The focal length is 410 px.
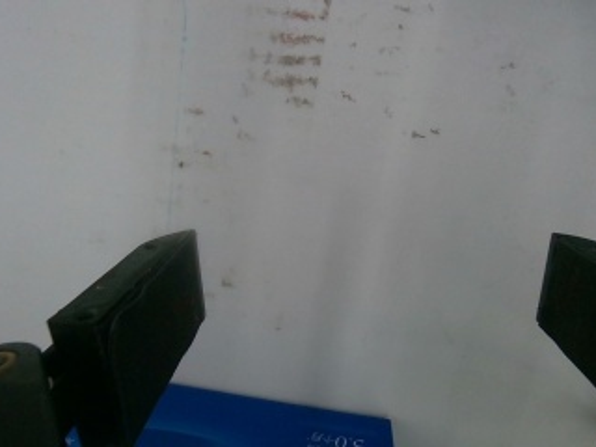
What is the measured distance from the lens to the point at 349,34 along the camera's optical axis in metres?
0.217

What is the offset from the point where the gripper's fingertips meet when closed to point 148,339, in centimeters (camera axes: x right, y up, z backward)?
(-4.5, -1.3, 4.0)

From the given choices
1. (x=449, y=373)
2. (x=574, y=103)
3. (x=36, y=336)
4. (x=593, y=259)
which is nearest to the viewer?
(x=593, y=259)

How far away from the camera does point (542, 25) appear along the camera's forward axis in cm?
20.3

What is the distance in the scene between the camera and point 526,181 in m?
0.220

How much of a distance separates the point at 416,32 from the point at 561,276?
0.174 metres

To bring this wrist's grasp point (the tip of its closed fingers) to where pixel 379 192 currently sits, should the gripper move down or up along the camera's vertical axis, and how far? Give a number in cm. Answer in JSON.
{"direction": "up", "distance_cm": 2.5}

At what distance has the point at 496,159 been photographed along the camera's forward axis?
22.0 cm

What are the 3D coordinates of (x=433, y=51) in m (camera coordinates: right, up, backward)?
(0.073, 0.093, -0.213)

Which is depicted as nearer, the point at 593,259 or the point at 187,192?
the point at 593,259

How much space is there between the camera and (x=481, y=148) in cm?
22.0

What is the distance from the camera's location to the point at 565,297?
8.1cm

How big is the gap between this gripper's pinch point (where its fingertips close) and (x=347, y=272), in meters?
0.134

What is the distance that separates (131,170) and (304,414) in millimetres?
185

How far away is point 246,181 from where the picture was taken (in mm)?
240

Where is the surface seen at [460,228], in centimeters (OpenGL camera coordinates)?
(9.6, -0.3, -23.0)

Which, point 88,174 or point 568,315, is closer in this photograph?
point 568,315

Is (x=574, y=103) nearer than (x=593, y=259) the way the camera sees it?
No

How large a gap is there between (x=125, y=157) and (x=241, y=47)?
93mm

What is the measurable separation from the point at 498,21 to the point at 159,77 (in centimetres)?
18.8

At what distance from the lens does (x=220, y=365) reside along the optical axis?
0.879 feet

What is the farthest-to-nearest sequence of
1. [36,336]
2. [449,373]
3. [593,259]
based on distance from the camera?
[36,336] → [449,373] → [593,259]

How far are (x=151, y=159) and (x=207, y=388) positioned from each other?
0.498 feet

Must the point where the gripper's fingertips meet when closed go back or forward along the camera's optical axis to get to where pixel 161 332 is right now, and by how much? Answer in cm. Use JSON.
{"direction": "back", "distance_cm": 3.5}

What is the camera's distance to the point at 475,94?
214 millimetres

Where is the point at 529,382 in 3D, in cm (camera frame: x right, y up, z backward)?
(14.8, -10.2, -24.5)

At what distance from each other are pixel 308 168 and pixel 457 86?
0.308 ft
